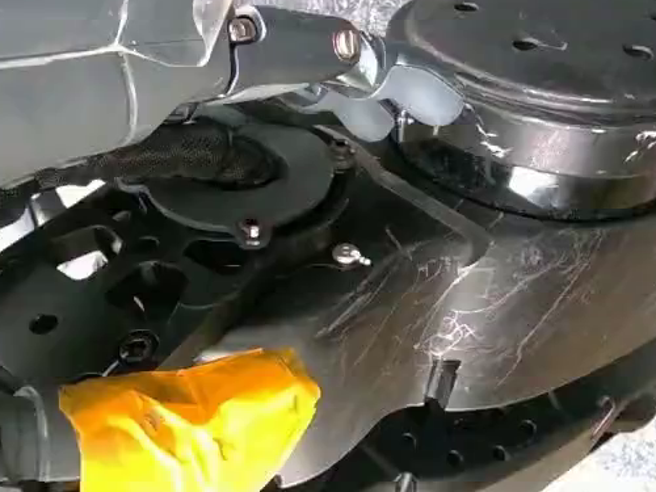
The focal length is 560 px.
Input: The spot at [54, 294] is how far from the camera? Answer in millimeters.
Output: 122 mm.
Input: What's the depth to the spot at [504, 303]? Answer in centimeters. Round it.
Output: 16 cm.
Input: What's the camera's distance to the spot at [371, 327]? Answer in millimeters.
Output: 147 mm.
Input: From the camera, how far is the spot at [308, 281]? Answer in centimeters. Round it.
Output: 14 cm.
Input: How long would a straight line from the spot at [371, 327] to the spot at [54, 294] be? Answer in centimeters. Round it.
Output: 8 cm.
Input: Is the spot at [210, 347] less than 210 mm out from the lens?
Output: Yep.
